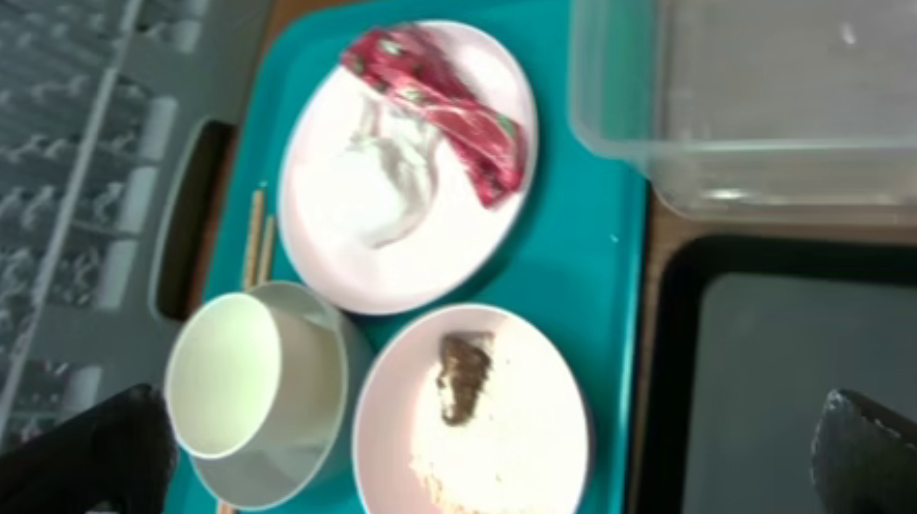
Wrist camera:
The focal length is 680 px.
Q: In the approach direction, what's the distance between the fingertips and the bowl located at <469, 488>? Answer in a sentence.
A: That'd be 166mm.
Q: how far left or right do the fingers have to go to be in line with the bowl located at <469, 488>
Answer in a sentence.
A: I'd say 11mm to the left.
